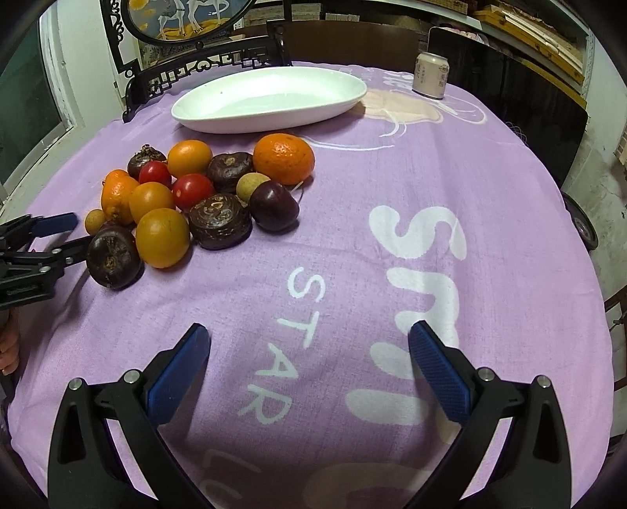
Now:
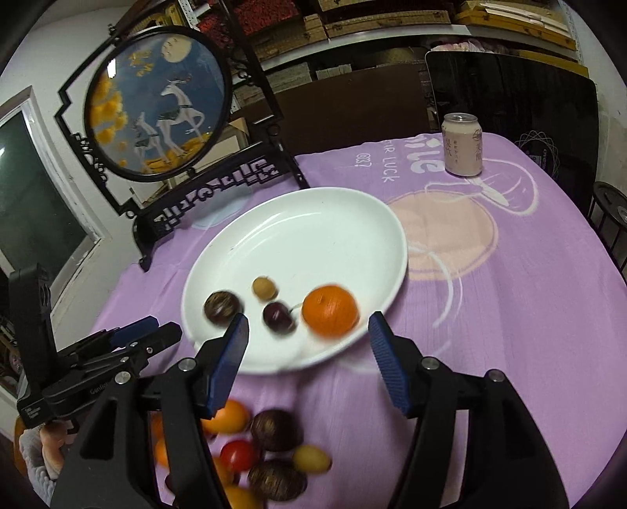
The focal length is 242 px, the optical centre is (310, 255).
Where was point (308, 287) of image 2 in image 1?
[283, 107]
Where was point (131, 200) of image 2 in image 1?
[136, 61]
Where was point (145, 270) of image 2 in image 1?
[126, 122]
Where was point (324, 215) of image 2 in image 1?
[305, 82]
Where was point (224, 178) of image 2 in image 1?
[224, 57]
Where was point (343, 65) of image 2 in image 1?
[352, 15]
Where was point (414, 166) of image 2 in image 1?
[386, 81]
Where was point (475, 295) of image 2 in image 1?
[416, 133]
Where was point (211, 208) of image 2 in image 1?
[203, 81]
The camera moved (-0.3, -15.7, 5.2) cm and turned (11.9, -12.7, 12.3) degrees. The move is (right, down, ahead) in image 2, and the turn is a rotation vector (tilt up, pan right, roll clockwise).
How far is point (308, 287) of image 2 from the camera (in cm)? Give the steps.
In image 1: (283, 107)
Lens distortion: too large to triangulate
Estimated depth ≈ 25.0 cm
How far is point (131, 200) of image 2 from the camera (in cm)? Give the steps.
In image 1: (136, 61)
Lens distortion: too large to triangulate
Estimated depth ≈ 40.5 cm
